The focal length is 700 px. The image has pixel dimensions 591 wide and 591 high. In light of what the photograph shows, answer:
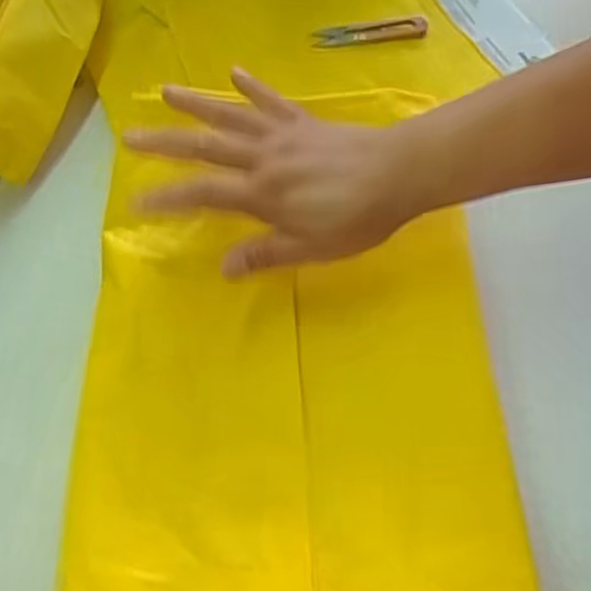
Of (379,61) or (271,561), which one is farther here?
(379,61)

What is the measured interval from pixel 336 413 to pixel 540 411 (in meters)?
0.16

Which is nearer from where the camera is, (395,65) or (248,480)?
(248,480)

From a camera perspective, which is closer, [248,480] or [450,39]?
[248,480]

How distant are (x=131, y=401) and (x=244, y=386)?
60 millimetres

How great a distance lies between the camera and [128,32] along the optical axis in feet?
1.82

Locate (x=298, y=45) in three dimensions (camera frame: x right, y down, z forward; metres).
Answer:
(0.002, -0.217, 0.585)

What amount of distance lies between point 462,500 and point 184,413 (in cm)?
14.7

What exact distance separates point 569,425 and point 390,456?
0.15m

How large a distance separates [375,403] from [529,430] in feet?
0.42

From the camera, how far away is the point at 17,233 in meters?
0.51

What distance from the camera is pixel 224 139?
1.294ft

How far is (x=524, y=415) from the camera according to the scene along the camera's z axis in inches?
18.18

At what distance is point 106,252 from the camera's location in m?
0.43

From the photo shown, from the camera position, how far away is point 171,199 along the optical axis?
372mm

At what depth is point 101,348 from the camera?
0.40m

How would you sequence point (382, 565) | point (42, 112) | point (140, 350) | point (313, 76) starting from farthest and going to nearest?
point (313, 76) → point (42, 112) → point (140, 350) → point (382, 565)

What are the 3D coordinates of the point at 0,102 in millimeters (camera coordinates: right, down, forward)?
(-202, -133, 475)

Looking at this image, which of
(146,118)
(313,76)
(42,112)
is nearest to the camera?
(146,118)

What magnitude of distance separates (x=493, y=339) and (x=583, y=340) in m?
0.06

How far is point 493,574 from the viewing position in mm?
341

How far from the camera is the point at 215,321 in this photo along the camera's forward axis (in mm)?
403

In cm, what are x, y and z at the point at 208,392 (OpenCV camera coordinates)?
(-4.6, 5.0, 38.6)
